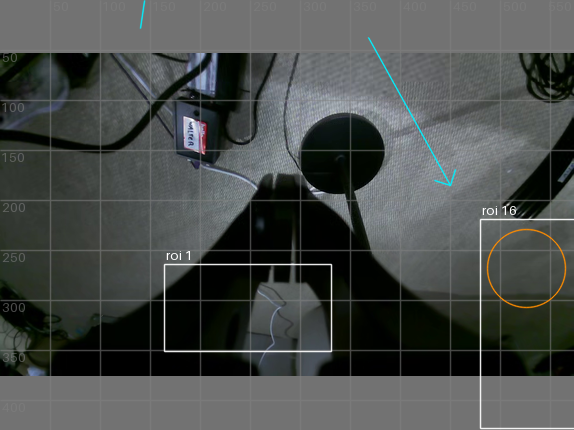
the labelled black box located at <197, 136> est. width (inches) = 3.9
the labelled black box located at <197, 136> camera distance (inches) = 20.8
